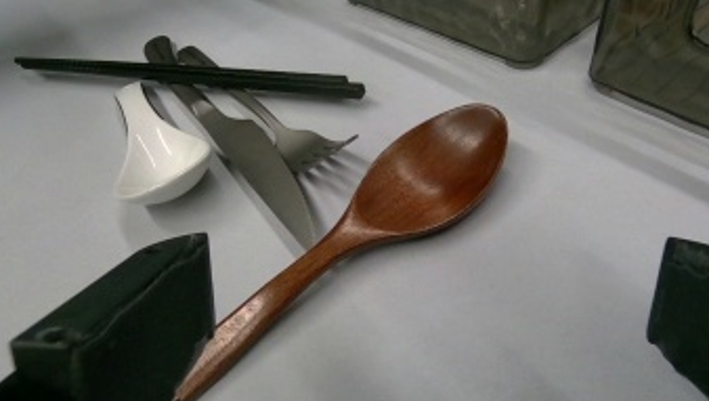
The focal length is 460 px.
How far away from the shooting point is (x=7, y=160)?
25.7 centimetres

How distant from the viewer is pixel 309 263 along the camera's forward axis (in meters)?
0.153

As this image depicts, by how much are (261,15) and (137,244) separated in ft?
0.630

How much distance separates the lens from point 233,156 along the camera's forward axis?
20.8 cm

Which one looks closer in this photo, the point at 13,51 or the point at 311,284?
the point at 311,284

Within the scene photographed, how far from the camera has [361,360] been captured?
13.5 centimetres

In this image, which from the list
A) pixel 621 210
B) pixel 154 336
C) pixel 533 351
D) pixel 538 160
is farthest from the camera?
pixel 538 160

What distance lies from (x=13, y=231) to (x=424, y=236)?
185mm

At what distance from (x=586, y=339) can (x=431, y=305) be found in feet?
0.150

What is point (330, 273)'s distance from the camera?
15.9cm

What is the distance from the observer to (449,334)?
0.440 ft

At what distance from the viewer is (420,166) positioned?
0.165 meters

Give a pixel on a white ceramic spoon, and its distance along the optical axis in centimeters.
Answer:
(154, 152), 20.8 centimeters

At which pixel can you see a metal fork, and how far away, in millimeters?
(301, 145), 205 millimeters

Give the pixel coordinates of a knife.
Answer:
(246, 156)

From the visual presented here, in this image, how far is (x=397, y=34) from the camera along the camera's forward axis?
0.259 meters

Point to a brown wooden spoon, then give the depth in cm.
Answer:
(412, 183), 16.3 cm

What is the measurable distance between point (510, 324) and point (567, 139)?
85 mm

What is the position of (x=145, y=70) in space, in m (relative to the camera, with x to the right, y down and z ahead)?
(-0.117, -0.073, 0.266)

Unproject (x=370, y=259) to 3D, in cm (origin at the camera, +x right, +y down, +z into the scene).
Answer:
(0.6, 2.1, 16.0)

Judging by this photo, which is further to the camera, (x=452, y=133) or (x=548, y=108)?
(x=548, y=108)
